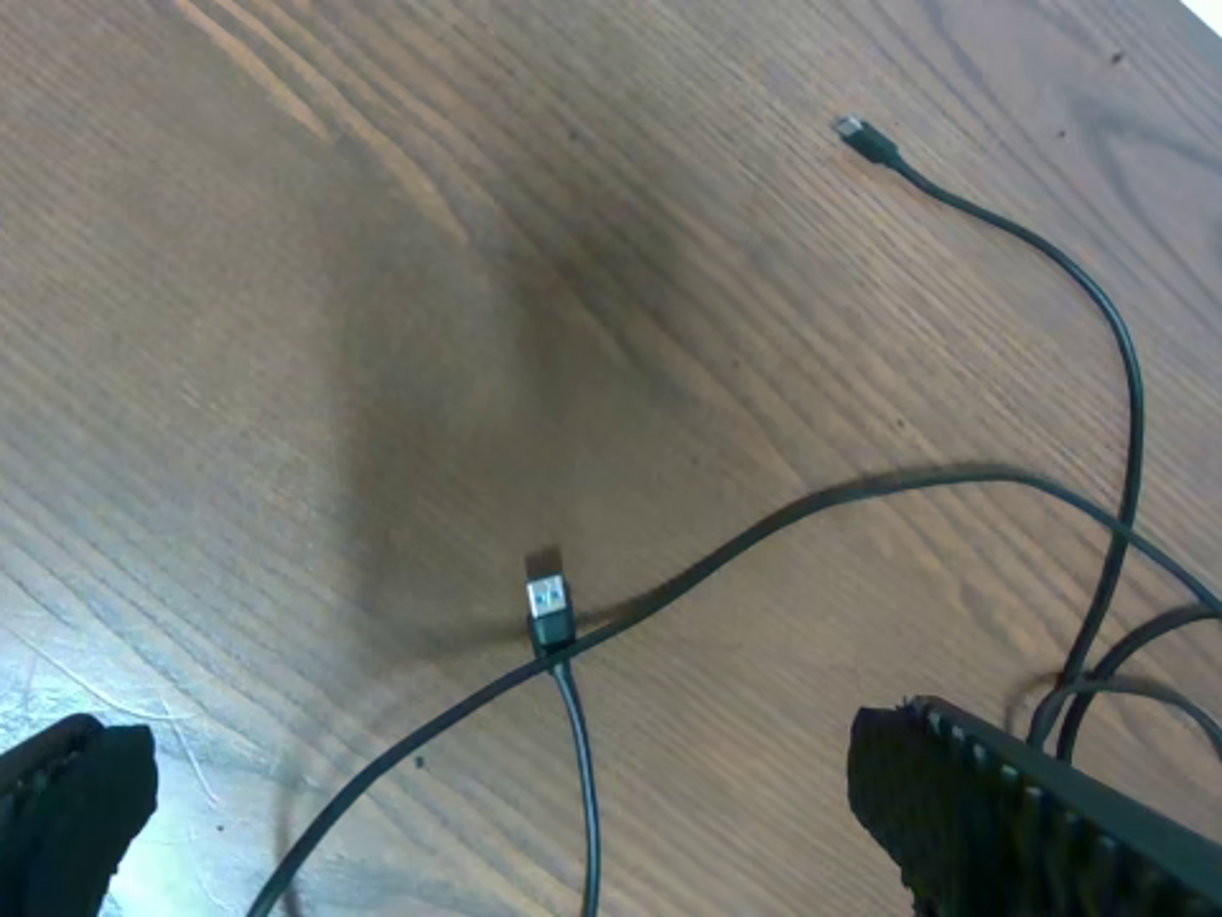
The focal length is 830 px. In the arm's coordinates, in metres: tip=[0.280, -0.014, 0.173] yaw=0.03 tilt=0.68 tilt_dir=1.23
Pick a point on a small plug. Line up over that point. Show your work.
Small plug: pixel (859, 136)
Where the gripper would land: (339, 651)
Error right in the picture ~ 0.210 m
Error up in the picture ~ 0.214 m
Picture right, in the arm's axes = (cos(yaw), sin(yaw)) = (cos(0.03), sin(0.03)) = (1.000, 0.030)
Picture up, in the arm's axes = (-sin(yaw), cos(yaw)) = (-0.030, 1.000)
Move = error right * picture right + error up * picture up = 0.210 * (1.000, 0.030) + 0.214 * (-0.030, 1.000) = (0.204, 0.220) m
Target = tip + move = (0.280, -0.014) + (0.204, 0.220) = (0.484, 0.206) m
Length of the move = sqrt(0.204**2 + 0.220**2) = 0.300 m
Lined up before moving (within 0.02 m)? 0.300 >= 0.02, so no
